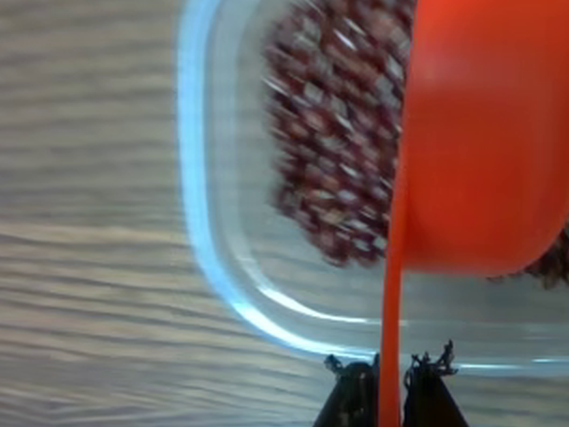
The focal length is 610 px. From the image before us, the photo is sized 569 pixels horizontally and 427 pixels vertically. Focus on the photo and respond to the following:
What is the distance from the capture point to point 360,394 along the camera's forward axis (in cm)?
8.0

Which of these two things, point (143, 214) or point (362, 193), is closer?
point (362, 193)

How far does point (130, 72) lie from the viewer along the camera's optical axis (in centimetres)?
24.1

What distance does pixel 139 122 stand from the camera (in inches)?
9.54

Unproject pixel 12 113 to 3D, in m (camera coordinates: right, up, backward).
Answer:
(-0.103, 0.040, -0.257)

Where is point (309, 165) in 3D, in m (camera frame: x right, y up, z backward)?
(0.008, 0.015, -0.185)

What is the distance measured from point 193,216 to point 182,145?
0.03 metres

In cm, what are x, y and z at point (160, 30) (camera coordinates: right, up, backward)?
(-4.5, 6.8, -23.5)

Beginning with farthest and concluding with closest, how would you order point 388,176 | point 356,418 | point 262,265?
point 262,265 → point 388,176 → point 356,418

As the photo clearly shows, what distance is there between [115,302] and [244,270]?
0.179 ft

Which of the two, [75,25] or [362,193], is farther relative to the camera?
[75,25]

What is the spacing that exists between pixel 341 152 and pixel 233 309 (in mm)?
90

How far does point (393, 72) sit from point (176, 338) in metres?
0.14

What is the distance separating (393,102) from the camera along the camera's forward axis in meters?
0.17

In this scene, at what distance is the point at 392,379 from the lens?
0.266 feet

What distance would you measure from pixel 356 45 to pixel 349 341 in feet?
0.37

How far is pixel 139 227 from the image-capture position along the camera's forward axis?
0.25 meters

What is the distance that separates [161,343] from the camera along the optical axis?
0.25m

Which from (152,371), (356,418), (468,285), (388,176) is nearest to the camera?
(356,418)

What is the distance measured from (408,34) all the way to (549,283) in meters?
0.08

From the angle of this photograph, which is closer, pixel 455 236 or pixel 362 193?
pixel 455 236

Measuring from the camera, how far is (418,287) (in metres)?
0.22

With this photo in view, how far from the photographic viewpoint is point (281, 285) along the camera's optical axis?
0.773 ft
